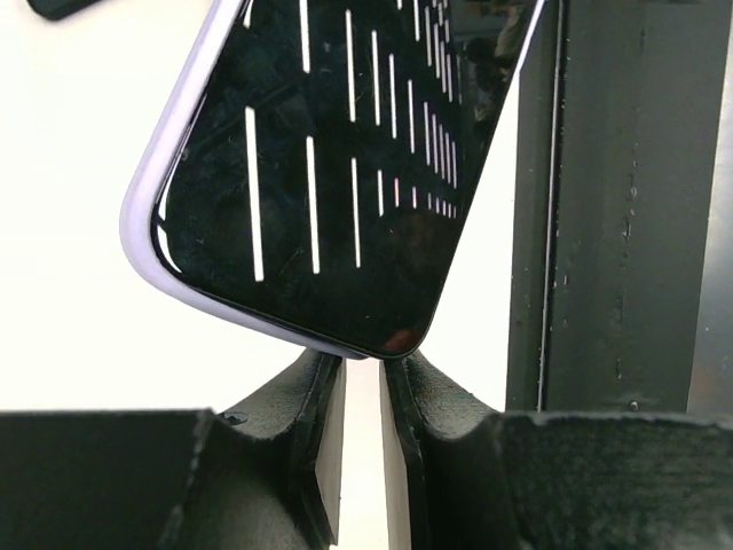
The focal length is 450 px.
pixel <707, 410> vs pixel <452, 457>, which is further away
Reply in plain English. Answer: Measured from the camera, the farther of pixel <707, 410> and pixel <452, 457> is pixel <707, 410>.
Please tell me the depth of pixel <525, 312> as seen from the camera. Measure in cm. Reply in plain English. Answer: The camera depth at pixel <525, 312> is 39.5 cm.
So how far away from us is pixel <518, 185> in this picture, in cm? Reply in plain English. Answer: Seen from the camera, pixel <518, 185> lies at a depth of 38.3 cm.
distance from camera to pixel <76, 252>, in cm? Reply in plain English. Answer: The camera depth at pixel <76, 252> is 40.6 cm.
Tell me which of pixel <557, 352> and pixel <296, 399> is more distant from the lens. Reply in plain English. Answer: Of the pair pixel <557, 352> and pixel <296, 399>, the one farther out is pixel <557, 352>.
